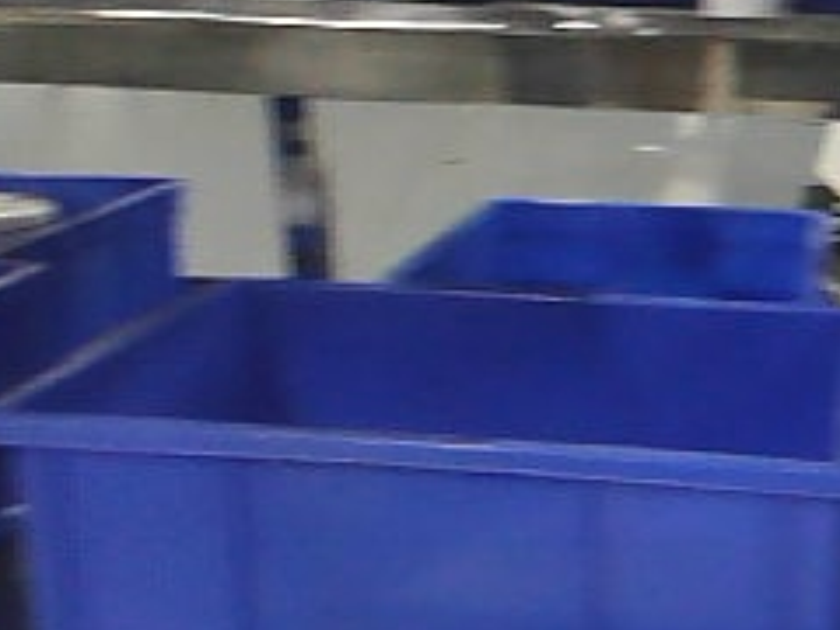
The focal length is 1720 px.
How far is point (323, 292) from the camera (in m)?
1.216
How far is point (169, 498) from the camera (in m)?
0.917
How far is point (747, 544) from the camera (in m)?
0.885
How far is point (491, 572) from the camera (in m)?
0.901
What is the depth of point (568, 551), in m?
0.898
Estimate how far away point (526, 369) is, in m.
1.211
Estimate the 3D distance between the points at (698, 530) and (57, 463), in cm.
34.5
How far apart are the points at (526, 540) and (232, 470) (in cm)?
15.8
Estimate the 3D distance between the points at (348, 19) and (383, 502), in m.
0.254
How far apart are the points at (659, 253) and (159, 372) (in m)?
0.586
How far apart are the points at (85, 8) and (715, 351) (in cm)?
51.8
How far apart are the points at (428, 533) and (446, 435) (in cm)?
34.1
